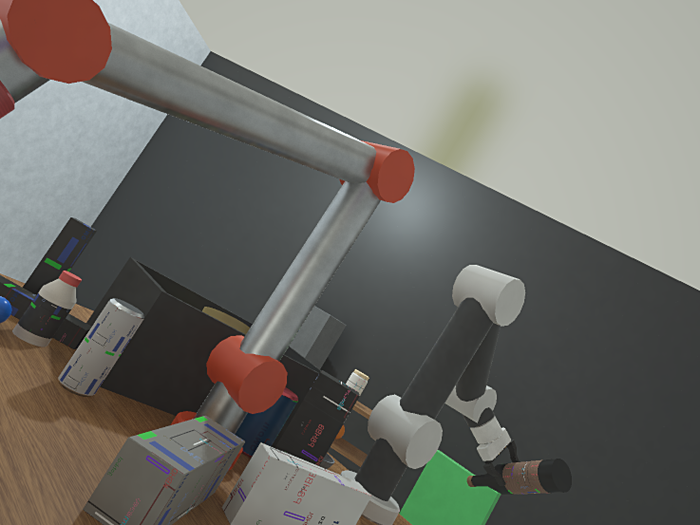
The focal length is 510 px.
The bottle near [527, 478] lies at roughly one hundred twenty-five centimetres from the camera.
The range from the camera to the can near [266, 423] is eighty-six centimetres.
The z-distance from the camera to point [24, 17] is forty-four centimetres.
From where the picture was taken, point [481, 358] is about one hundred fifteen centimetres away.
